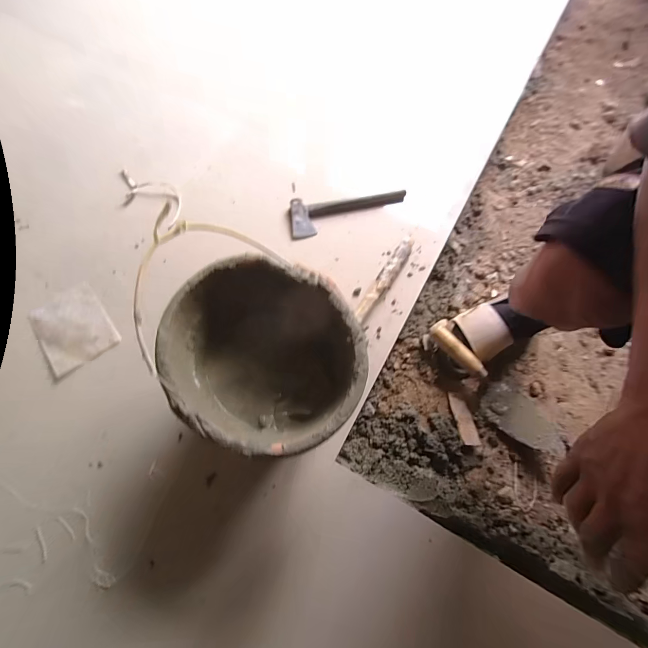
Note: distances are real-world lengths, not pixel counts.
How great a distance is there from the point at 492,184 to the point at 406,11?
3.973ft

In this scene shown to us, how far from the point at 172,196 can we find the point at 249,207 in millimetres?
181

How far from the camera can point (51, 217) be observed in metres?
0.695

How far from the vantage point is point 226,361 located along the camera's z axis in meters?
0.521

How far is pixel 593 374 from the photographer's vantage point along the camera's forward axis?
648 millimetres

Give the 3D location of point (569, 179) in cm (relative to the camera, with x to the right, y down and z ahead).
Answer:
(63.0, -37.0, 81.9)

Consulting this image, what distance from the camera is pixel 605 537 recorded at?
0.785 feet

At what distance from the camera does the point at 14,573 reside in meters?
0.471

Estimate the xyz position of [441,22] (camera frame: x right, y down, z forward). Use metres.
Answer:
(0.513, -1.315, 1.392)

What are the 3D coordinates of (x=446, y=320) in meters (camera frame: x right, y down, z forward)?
(0.259, -0.007, 0.674)

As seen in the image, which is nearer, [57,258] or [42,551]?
[42,551]

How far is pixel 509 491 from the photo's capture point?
57.1 centimetres

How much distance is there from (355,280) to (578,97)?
3.045ft

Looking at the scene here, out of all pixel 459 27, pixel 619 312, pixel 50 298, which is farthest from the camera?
pixel 459 27

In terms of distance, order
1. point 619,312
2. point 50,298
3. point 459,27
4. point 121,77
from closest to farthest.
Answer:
point 619,312 < point 50,298 < point 121,77 < point 459,27

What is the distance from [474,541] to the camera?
526 millimetres

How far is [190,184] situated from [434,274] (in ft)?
1.922

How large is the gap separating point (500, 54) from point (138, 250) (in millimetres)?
1694

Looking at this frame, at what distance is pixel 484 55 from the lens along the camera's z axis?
140.1 centimetres

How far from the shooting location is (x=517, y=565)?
0.508 metres

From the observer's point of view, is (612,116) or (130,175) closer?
(130,175)

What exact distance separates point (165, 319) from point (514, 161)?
3.086 ft

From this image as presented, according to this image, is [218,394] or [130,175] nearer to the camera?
[218,394]
